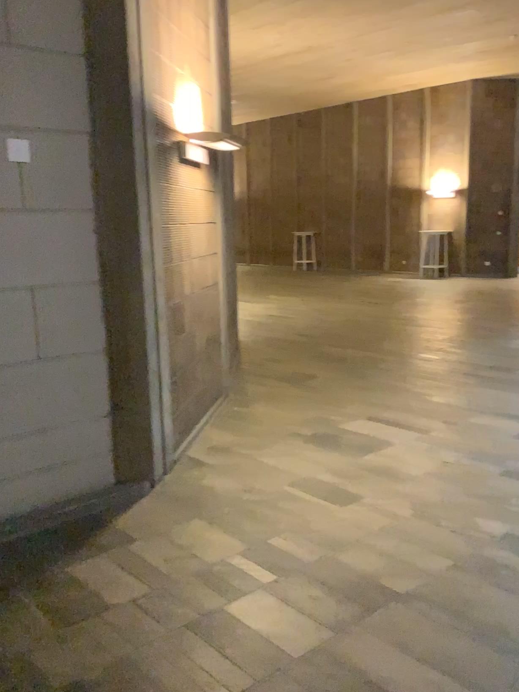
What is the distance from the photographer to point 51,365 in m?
3.74

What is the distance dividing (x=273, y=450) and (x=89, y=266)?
1764mm

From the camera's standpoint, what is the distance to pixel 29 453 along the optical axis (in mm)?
3714

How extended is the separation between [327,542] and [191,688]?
1.19m

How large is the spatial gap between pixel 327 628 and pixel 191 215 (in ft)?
9.93

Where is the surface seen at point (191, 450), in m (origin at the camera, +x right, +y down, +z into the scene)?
(-0.47, 0.72, 4.66)

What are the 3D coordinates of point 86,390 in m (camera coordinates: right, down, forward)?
(-1.00, 0.26, 3.91)

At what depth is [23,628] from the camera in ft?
8.76

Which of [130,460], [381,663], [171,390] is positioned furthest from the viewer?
[171,390]

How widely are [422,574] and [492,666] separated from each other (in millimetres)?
635

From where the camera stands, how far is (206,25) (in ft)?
15.3

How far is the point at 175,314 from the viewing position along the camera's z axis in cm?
454

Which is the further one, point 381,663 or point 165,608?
point 165,608

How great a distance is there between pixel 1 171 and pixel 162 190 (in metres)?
1.13

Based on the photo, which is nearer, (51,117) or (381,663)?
(381,663)

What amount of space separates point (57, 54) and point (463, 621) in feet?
10.9

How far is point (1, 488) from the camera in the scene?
363cm

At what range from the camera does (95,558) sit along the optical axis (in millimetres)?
3207

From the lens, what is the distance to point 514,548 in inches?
126

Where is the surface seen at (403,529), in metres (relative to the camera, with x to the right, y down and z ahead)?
(0.73, 0.94, 3.43)

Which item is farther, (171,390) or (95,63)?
(171,390)

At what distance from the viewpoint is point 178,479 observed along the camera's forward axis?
165 inches

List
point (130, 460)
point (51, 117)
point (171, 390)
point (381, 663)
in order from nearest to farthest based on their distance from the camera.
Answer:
1. point (381, 663)
2. point (51, 117)
3. point (130, 460)
4. point (171, 390)
